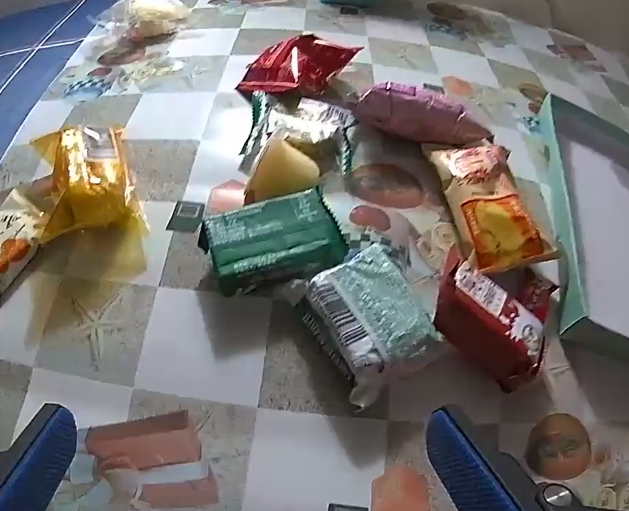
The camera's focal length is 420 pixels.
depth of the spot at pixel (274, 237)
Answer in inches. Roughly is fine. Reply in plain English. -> The camera is separated from the spot at pixel (274, 237) by 9 in.
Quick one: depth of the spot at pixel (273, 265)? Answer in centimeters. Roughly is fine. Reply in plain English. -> Looking through the camera, the spot at pixel (273, 265) is about 21 cm away.
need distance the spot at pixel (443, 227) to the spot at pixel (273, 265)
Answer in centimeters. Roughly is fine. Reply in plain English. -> The Euclidean distance from the spot at pixel (443, 227) to the spot at pixel (273, 265) measures 12 cm.
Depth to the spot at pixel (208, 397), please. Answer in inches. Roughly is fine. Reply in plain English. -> The distance between the lens and the spot at pixel (208, 397) is 8 in.
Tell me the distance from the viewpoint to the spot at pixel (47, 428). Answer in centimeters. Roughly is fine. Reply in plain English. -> The distance from the camera to the spot at pixel (47, 428) is 8 cm.
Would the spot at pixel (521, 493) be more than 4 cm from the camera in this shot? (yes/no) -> yes
